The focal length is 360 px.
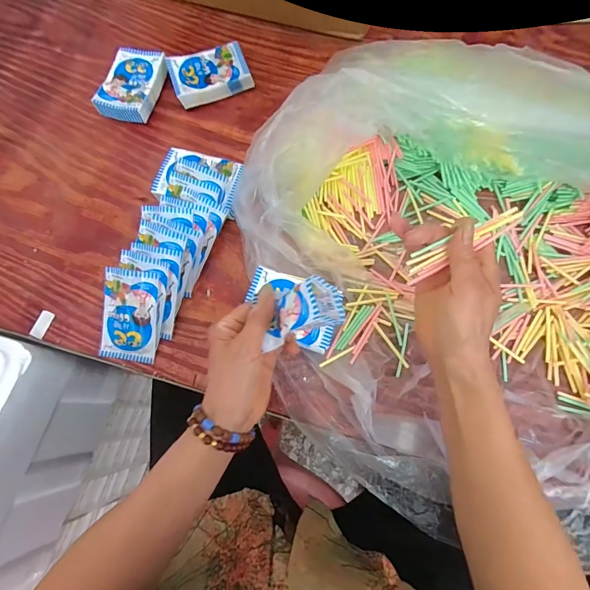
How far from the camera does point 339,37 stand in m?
0.539

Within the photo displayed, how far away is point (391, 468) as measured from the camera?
339 millimetres

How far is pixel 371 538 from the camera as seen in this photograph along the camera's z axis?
22.54 inches

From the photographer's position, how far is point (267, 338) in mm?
328

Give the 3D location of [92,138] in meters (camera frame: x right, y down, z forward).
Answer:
(-0.287, -0.221, 0.508)

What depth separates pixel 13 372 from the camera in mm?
396

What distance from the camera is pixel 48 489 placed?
48.9 cm

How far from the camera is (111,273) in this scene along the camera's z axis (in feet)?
1.327

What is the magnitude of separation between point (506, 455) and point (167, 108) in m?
0.580

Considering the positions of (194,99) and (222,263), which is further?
(194,99)

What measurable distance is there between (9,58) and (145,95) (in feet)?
0.877

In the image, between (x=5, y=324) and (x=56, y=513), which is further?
(x=56, y=513)

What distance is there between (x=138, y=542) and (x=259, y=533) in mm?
145

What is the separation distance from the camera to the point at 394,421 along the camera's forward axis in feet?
1.258

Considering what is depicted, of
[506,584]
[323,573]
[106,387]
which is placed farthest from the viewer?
[106,387]

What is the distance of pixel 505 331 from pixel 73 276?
52.1cm

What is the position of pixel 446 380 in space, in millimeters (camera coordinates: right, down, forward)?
(129, 73, 305)

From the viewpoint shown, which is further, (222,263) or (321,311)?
(222,263)

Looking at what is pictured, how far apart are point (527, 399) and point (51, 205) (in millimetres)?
619

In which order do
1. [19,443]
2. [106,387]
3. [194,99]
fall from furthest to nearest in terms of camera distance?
[106,387] > [194,99] > [19,443]

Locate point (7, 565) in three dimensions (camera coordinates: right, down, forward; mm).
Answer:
(-361, 341, 451)

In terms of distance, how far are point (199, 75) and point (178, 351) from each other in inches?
15.32

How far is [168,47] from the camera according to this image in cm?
56.5
